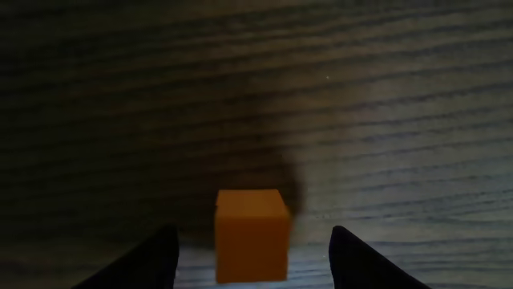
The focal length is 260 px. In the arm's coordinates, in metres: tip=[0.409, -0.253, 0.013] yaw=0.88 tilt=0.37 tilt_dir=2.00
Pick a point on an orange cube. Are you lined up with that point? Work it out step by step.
Orange cube: pixel (250, 229)
Going straight down, the gripper lands at: (251, 241)
Error right in the picture ≈ -0.001 m
Error up in the picture ≈ 0.007 m
Picture right, in the arm's axes = (cos(yaw), sin(yaw)) = (cos(0.88), sin(0.88)) = (0.637, 0.771)
Picture up, in the arm's axes = (-sin(yaw), cos(yaw)) = (-0.771, 0.637)
Move = error right × picture right + error up × picture up = -0.001 × (0.637, 0.771) + 0.007 × (-0.771, 0.637) = (-0.006, 0.004) m
Goal = tip + move = (0.409, -0.253) + (-0.006, 0.004) = (0.403, -0.249) m
Length of the move = √((-0.006)² + 0.004²) = 0.007 m
Lined up (within 0.02 m)? 0.007 < 0.02, so yes
